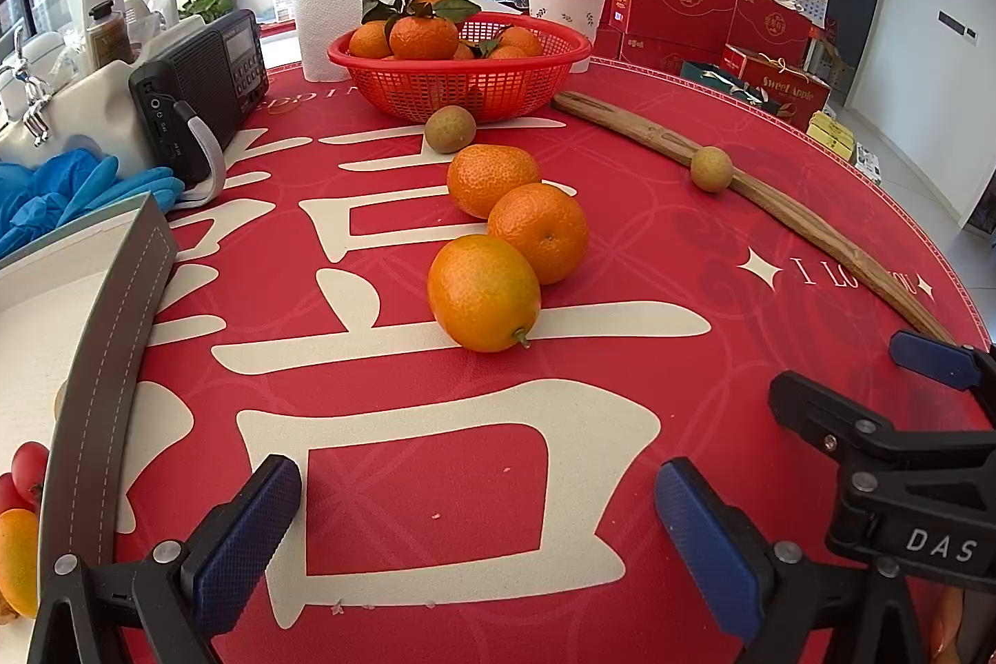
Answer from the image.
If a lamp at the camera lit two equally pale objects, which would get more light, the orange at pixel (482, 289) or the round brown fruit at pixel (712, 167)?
the orange

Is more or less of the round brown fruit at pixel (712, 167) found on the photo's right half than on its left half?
more

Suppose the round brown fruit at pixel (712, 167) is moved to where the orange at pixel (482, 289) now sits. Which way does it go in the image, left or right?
left

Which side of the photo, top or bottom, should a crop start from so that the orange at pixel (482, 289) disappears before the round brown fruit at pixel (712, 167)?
bottom

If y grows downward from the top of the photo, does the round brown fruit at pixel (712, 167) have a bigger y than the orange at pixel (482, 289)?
no

